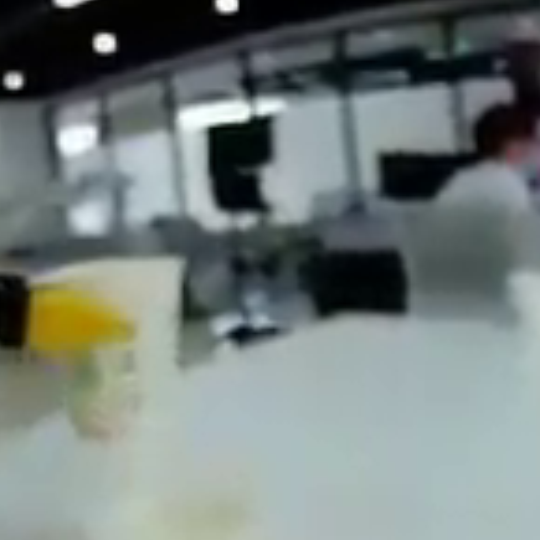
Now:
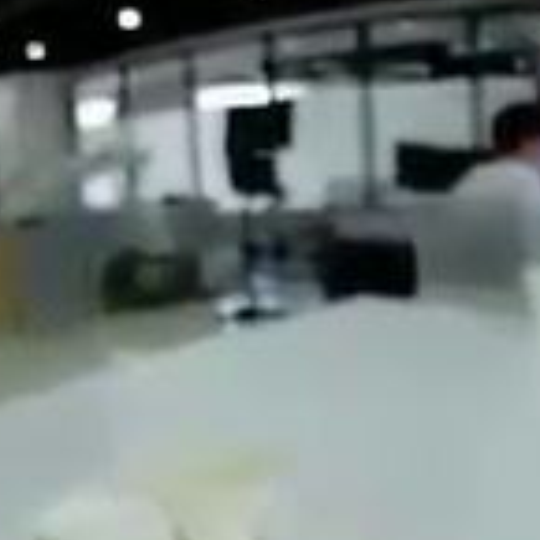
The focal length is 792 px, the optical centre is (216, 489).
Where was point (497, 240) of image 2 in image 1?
[483, 246]
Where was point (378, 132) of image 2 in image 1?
[360, 142]
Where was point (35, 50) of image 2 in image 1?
[13, 79]
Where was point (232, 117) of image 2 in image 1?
[213, 135]
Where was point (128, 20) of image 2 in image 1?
[103, 44]
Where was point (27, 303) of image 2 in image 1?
hidden
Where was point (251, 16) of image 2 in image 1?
[226, 33]
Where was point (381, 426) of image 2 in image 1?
[366, 454]
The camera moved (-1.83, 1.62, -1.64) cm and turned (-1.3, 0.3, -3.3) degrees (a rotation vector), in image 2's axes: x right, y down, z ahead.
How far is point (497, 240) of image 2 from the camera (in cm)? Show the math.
In image 1: (483, 246)
Lens distortion: too large to triangulate
Depth by eye ≈ 195.8 cm
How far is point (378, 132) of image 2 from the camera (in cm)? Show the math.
In image 1: (360, 142)
Lens distortion: too large to triangulate
Depth by eye ≈ 508.0 cm
